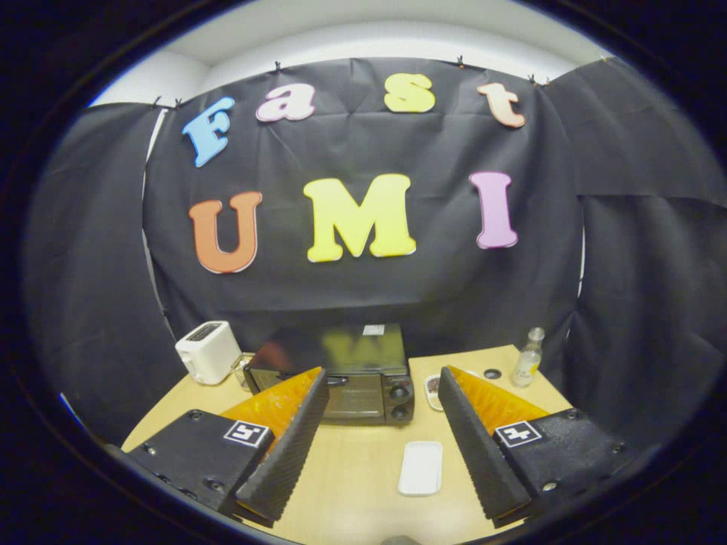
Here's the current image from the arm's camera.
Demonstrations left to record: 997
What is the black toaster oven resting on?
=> The black toaster oven is resting on a light wooden table.
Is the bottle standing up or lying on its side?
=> The bottle is standing upright.
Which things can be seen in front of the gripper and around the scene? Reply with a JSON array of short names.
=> ["white toaster", "black toaster oven", "glass bottle", "white rectangular dish", "white dish partly behind the gripper finger", "small dark round object", "table", "black curtain", "colourful letters"]
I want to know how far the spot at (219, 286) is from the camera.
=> 81.1 centimetres
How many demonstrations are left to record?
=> There are 997 demonstrations left to record.
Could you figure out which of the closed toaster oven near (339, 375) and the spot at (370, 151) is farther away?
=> the spot at (370, 151)
